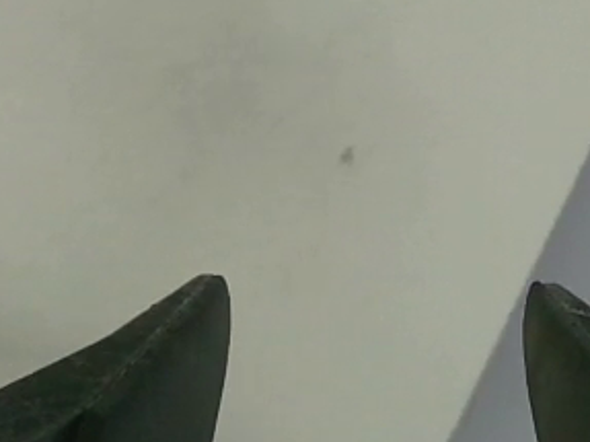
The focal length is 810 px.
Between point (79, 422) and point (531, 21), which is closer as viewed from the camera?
point (79, 422)

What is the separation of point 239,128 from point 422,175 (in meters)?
0.133

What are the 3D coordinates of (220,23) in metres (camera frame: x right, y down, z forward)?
(-0.039, -0.108, 0.447)

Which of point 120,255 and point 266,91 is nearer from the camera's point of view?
point 120,255

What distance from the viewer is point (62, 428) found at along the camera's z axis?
0.265ft

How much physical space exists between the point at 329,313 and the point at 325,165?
0.091m

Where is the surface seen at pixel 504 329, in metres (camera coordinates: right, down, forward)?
(0.158, 0.082, 0.598)

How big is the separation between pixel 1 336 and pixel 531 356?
331mm

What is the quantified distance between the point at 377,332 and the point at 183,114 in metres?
0.188

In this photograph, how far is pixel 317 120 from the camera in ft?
1.585

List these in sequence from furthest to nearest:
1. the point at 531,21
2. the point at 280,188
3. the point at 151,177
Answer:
the point at 531,21, the point at 280,188, the point at 151,177

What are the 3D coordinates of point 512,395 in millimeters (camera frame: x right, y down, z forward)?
(161, 129, 587)

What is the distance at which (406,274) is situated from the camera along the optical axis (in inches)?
20.76

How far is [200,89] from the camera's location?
447 millimetres

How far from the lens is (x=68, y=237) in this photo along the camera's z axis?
423 mm

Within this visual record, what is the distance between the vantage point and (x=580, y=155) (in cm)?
59.5

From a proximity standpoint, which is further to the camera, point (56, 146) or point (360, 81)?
point (360, 81)

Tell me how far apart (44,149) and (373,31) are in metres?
0.206

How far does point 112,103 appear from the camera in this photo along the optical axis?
42.6 cm

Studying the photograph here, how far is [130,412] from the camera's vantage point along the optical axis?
0.097 m

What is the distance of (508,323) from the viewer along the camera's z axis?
59.7cm

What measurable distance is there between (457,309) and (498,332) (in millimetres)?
44

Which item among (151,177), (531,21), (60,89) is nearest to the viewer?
(60,89)
